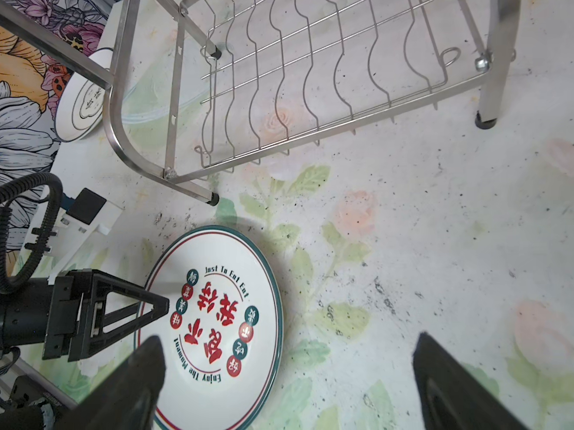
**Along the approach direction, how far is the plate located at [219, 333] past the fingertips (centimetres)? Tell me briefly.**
The plate located at [219, 333] is 15.4 cm ahead.

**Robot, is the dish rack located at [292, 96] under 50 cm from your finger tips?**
yes

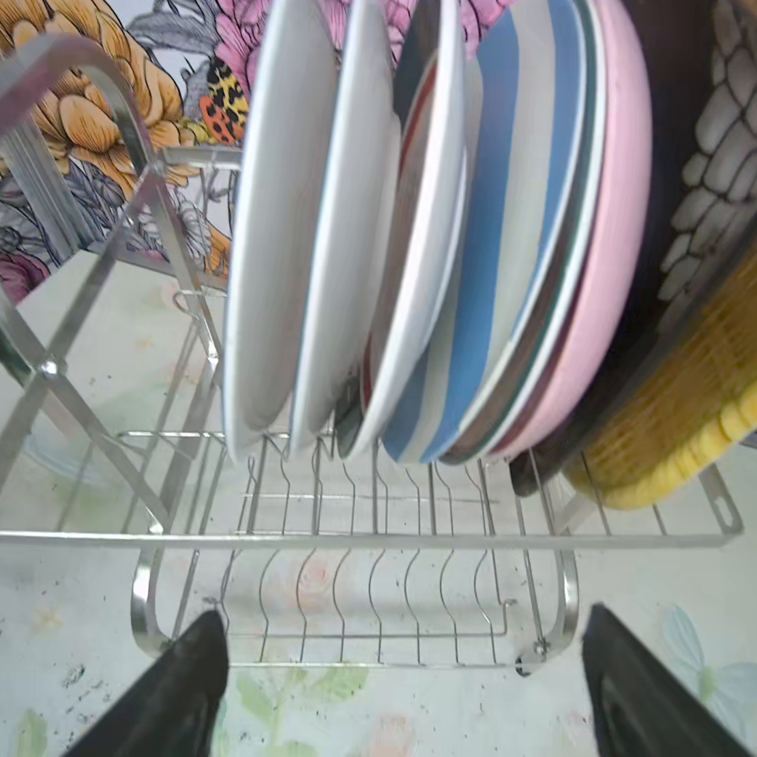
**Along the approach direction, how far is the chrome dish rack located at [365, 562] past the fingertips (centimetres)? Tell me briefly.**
The chrome dish rack is 28.2 cm ahead.

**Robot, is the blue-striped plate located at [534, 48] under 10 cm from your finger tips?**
no

